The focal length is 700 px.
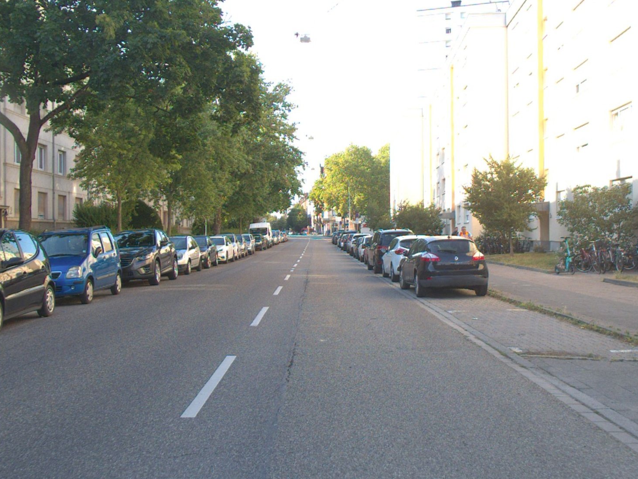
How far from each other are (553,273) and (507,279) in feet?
11.1

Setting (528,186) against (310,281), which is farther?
(528,186)

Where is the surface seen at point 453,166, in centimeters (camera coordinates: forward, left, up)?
(5952, -1145, 595)

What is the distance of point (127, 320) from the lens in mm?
12242

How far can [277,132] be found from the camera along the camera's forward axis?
70209 mm

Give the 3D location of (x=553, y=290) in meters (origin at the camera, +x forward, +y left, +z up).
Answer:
(17.83, -6.00, -1.23)

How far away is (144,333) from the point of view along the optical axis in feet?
35.3

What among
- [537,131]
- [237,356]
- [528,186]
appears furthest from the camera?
[537,131]

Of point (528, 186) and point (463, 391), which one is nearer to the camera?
point (463, 391)

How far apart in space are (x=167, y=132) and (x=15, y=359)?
66.5 ft

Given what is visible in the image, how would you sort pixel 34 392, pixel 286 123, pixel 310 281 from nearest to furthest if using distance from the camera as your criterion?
pixel 34 392, pixel 310 281, pixel 286 123

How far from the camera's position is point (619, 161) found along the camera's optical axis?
27.8m

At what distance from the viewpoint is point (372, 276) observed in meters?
27.0

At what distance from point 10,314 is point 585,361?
344 inches

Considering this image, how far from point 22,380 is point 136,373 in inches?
44.6

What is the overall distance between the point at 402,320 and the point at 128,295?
8285 millimetres

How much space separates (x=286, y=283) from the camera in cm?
2224

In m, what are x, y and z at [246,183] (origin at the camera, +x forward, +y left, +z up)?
(73.49, 7.61, 5.64)

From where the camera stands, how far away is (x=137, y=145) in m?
34.4

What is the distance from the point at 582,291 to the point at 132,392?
1298 centimetres

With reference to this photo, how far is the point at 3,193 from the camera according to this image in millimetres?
40825

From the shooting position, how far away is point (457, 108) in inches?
2209

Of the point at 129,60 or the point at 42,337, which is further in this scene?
the point at 129,60
